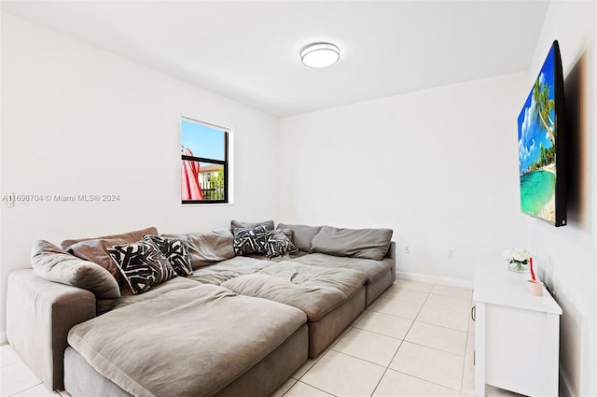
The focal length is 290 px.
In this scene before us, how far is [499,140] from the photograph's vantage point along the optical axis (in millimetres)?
3215

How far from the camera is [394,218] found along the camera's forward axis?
387 centimetres

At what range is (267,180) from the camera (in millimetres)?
4691

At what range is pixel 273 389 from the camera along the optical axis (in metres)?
1.58

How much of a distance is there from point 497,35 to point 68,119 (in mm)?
3715

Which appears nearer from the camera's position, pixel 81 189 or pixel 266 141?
pixel 81 189

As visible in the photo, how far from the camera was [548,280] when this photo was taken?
2.00 meters

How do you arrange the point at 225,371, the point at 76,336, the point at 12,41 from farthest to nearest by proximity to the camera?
the point at 12,41, the point at 76,336, the point at 225,371

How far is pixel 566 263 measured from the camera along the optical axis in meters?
1.64

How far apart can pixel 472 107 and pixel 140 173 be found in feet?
12.4

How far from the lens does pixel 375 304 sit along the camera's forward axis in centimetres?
295

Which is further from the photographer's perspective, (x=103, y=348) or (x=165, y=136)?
(x=165, y=136)

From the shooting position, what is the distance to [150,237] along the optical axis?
260cm

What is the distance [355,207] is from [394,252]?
2.94 ft

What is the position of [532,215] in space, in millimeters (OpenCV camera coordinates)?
(1616, 116, 1979)

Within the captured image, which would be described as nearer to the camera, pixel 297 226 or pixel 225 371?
pixel 225 371

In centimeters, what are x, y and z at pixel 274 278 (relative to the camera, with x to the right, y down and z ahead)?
(-20, 69, 245)

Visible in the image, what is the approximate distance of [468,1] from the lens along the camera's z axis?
2.02m

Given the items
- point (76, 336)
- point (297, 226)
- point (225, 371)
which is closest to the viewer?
point (225, 371)

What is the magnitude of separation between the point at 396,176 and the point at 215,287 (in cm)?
274

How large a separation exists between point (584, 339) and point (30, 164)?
3661 mm

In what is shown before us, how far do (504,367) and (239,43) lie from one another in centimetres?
300

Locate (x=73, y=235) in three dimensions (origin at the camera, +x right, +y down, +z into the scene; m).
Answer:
(-1.93, 0.32, 2.45)
